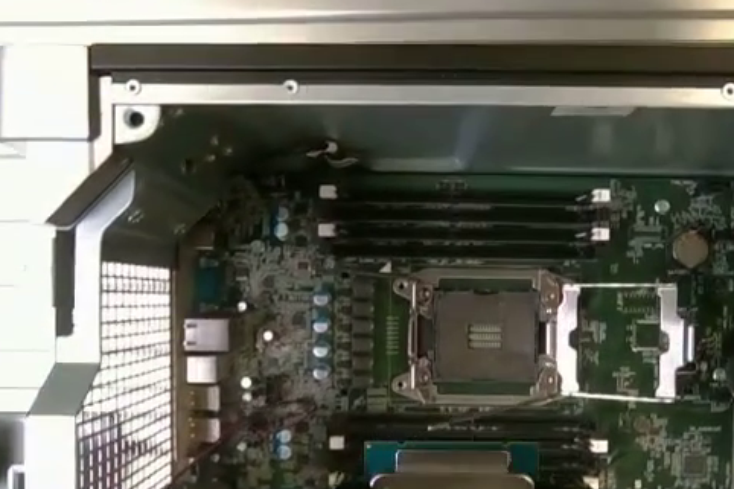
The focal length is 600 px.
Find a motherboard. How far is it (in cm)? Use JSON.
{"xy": [550, 313], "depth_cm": 33.6}
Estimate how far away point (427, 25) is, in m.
0.18
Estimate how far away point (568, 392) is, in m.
0.33
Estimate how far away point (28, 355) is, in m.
0.37
